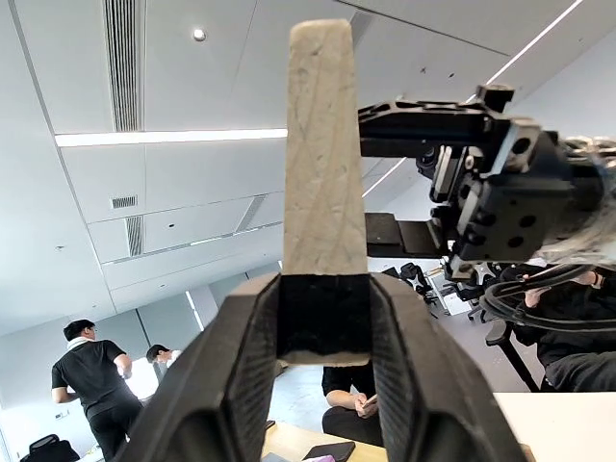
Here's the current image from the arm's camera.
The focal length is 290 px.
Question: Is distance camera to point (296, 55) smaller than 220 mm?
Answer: Yep.

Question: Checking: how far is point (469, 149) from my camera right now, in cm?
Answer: ~15.8 cm.

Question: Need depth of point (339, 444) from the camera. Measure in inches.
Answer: ~33.7 in.

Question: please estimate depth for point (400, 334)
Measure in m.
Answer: ~0.060 m.

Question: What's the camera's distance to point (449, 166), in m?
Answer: ~0.171 m.

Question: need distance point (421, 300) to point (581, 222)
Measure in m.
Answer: ~0.153 m.

